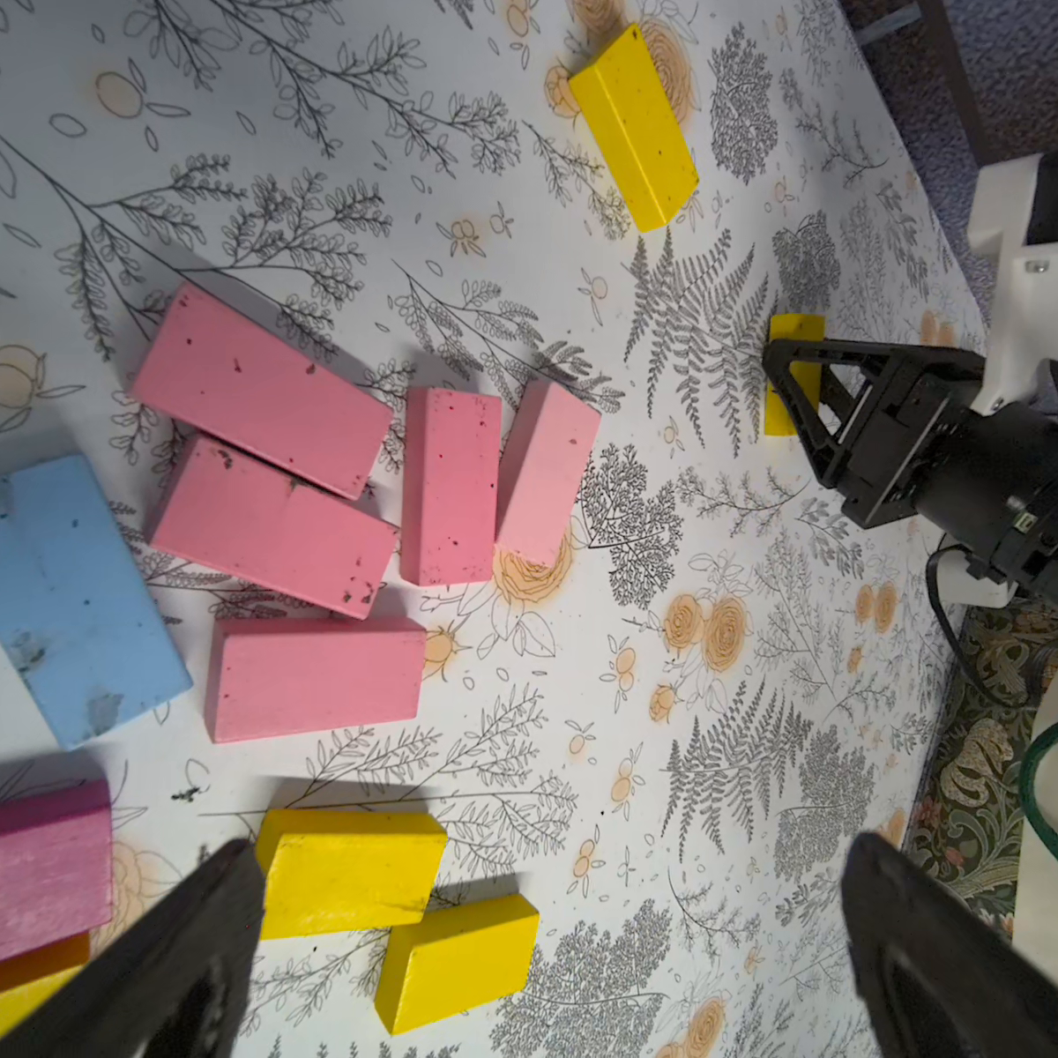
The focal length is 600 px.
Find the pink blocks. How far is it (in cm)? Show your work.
Pixel: (262, 390)
Edge pixels: (242, 449), (290, 346)
Apparent span = sqrt((290 - 242)**2 + (449 - 346)**2) = 114 px
Real span ~ 2.8 cm
Distance from the camera = focal length * real span / apparent span = 600 * 2.8 / 114 = 14.7 cm
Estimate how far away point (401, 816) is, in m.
0.210
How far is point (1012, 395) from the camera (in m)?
0.239
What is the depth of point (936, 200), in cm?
47.6
